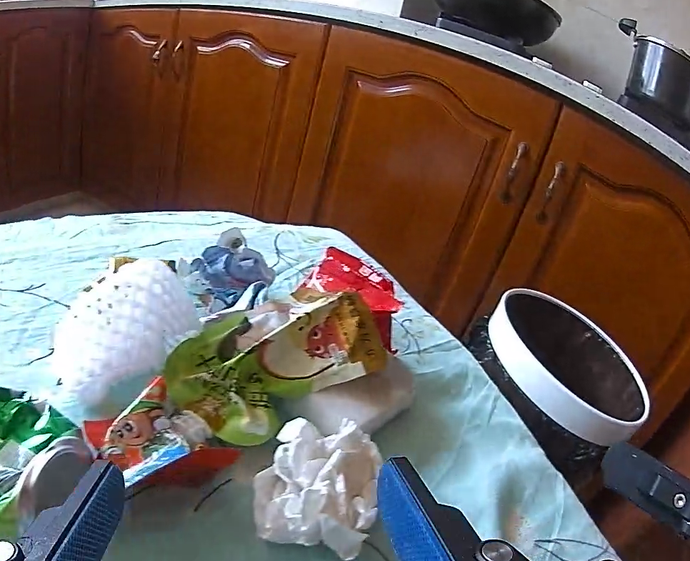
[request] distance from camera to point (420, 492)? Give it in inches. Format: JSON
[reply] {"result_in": 3.7}
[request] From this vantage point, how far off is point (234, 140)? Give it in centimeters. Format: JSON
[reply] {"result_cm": 97.6}
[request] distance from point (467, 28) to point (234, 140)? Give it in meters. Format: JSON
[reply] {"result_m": 0.595}
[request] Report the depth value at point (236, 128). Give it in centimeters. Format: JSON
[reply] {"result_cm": 96.5}
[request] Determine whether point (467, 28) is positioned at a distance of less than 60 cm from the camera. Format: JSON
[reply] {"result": false}
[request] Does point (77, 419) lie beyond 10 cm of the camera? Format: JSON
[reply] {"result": true}
